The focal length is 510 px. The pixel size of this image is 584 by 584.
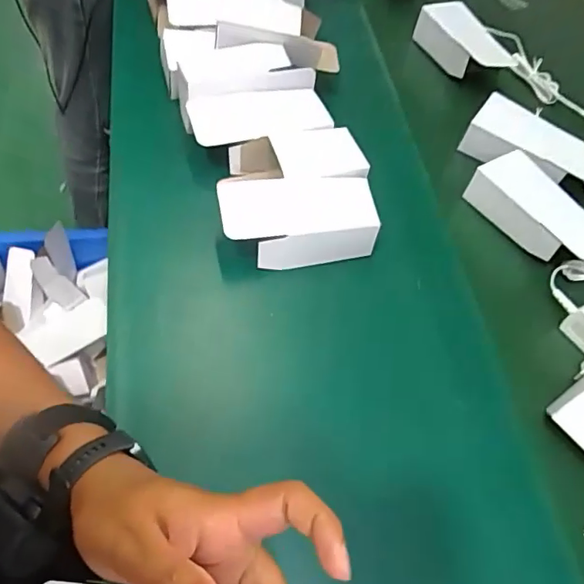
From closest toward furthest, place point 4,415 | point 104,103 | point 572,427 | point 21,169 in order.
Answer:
1. point 4,415
2. point 572,427
3. point 104,103
4. point 21,169

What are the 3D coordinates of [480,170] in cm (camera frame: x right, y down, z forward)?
(19.5, -12.5, 56.3)

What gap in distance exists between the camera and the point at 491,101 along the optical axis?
0.63 meters

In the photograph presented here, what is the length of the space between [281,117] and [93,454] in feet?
1.28

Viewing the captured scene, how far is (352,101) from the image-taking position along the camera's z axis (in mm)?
673

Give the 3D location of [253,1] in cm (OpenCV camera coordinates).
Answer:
(-4.9, -34.1, 62.6)

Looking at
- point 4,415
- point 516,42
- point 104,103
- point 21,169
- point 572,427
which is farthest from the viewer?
point 21,169

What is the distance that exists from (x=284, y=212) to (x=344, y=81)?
28.5 centimetres

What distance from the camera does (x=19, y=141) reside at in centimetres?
152.4

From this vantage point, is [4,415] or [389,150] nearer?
[4,415]

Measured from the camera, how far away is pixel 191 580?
0.20 m

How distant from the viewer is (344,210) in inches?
19.19

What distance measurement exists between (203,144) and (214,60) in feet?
0.34

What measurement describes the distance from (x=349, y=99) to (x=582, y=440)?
47.2 centimetres

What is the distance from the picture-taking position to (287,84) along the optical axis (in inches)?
22.43

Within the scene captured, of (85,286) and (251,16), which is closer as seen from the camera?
(251,16)

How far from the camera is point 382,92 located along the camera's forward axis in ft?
2.18

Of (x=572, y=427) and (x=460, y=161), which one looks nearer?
(x=572, y=427)

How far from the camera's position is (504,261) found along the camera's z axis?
56.6 cm

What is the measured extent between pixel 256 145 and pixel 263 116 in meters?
0.03

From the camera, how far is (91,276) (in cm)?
95.2

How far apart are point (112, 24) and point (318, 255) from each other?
0.50 metres

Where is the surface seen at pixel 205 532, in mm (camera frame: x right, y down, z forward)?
(-41, 114, 231)
